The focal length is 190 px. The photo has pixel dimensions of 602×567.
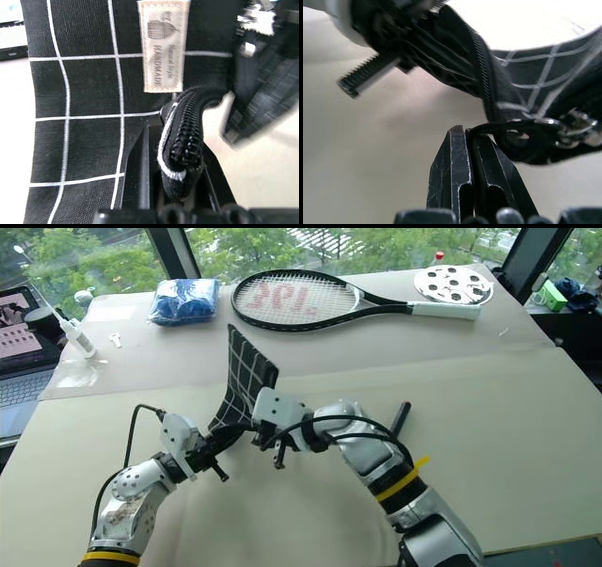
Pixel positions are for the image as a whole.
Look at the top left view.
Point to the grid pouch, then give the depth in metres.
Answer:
(80,93), 0.127 metres

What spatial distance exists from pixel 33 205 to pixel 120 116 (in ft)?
0.24

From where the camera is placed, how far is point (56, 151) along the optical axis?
0.12 m

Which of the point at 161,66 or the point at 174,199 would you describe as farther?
the point at 161,66

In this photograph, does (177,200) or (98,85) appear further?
(98,85)

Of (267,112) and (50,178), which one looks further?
(50,178)

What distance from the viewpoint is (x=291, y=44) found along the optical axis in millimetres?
96

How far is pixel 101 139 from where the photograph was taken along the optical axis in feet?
0.41

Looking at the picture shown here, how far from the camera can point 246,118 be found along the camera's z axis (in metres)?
0.11

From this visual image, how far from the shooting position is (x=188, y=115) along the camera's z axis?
61 millimetres

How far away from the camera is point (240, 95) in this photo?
10.9 cm

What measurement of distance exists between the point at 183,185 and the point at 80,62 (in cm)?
9.8

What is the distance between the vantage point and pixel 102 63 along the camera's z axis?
119 millimetres

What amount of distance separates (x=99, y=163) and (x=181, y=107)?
0.262 feet

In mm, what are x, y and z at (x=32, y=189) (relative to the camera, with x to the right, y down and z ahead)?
(-73, 48, 113)

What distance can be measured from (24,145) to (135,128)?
0.08m

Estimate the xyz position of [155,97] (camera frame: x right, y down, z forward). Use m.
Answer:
(0.003, -0.011, 0.124)

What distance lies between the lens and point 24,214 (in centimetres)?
10.4
